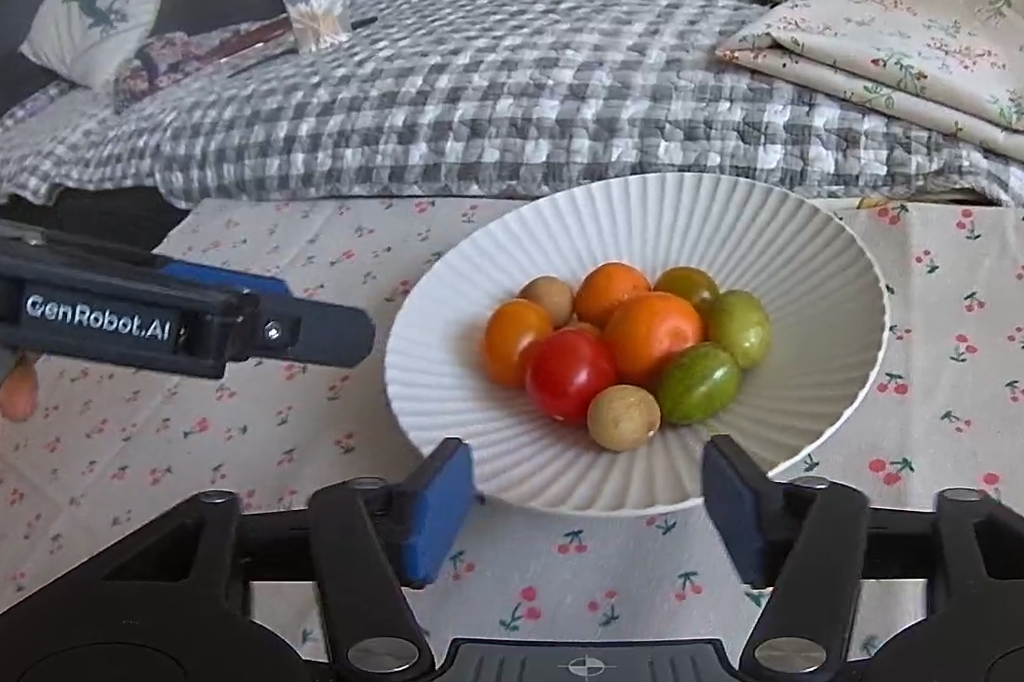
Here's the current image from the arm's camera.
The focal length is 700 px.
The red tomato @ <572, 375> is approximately 37mm in width.
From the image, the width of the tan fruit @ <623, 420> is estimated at 27mm.
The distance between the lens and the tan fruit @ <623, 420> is 249mm.
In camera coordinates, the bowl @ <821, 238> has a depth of 307mm.
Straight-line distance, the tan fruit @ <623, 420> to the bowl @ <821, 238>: 131mm.
